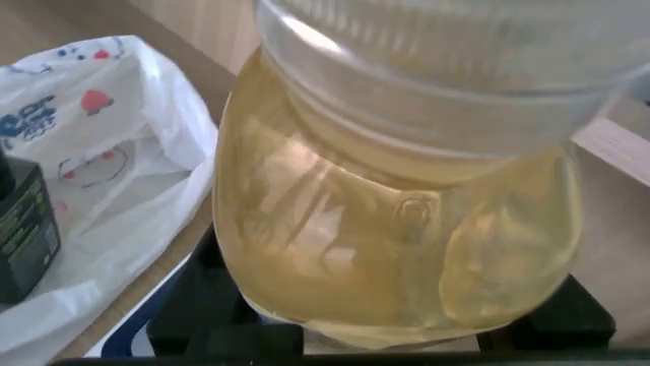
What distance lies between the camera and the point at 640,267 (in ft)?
1.22

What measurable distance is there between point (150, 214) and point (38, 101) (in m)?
0.14

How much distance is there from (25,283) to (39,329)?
0.166 feet

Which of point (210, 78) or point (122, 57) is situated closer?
point (122, 57)

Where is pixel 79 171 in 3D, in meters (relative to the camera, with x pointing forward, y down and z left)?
(0.357, -0.010, 0.265)

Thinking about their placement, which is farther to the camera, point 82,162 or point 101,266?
point 82,162

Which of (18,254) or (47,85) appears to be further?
(47,85)

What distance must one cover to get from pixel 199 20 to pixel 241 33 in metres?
0.10

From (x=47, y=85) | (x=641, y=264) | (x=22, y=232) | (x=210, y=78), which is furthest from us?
(x=210, y=78)

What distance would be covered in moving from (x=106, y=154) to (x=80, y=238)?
116 millimetres

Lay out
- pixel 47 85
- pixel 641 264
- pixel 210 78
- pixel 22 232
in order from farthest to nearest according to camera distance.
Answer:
1. pixel 210 78
2. pixel 641 264
3. pixel 47 85
4. pixel 22 232

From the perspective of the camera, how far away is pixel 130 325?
228 millimetres

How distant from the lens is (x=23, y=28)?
52.0cm

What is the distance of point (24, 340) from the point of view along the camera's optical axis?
0.709 ft

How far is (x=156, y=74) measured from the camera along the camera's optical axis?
350 millimetres

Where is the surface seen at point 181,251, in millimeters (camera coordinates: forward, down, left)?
(348, 75, 150)

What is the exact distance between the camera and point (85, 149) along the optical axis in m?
0.36

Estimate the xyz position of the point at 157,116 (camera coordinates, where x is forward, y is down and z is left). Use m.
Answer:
(0.366, -0.072, 0.184)

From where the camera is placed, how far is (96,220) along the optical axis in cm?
33.2

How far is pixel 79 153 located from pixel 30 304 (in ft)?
0.60

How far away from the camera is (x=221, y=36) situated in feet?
1.90

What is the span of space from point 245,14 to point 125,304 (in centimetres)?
45.3

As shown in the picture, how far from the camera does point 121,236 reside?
307 mm
